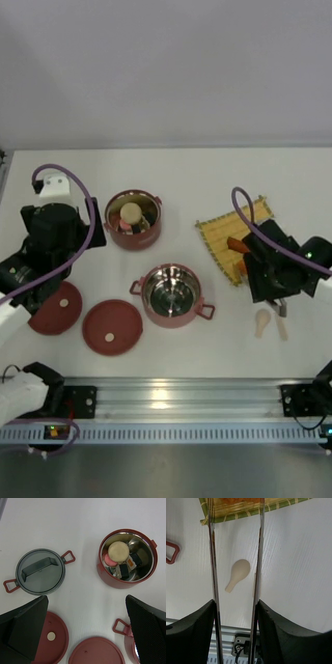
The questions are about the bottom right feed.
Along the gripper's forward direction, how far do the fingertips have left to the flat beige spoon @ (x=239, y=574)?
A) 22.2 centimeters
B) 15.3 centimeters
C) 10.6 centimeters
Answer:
C
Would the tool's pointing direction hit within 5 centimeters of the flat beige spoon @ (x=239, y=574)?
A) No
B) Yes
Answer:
A
